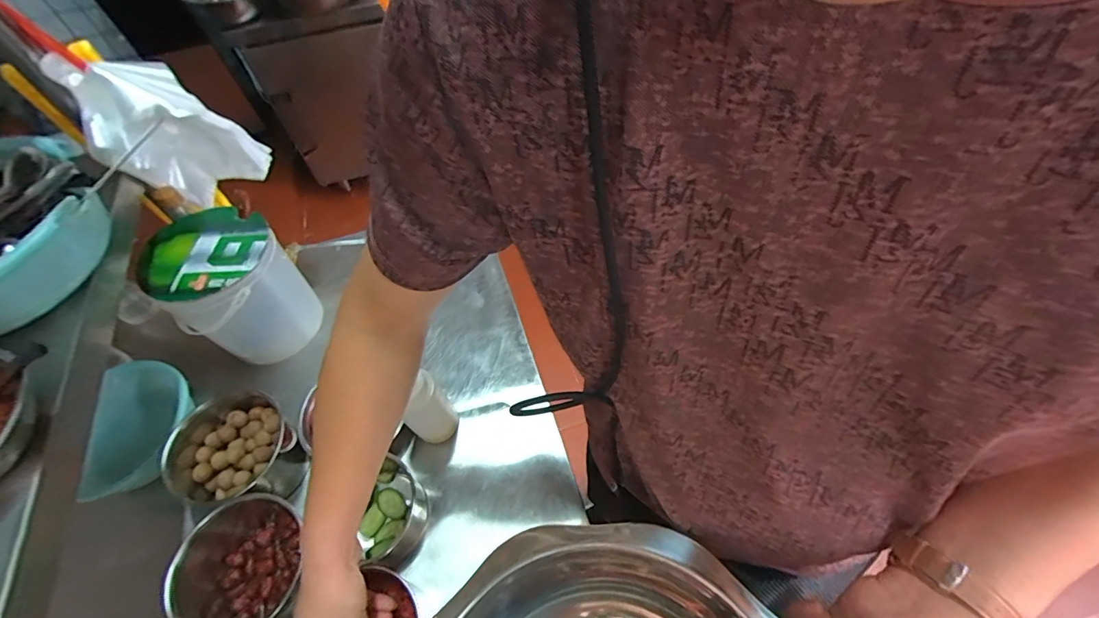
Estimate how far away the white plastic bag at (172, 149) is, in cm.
67.3
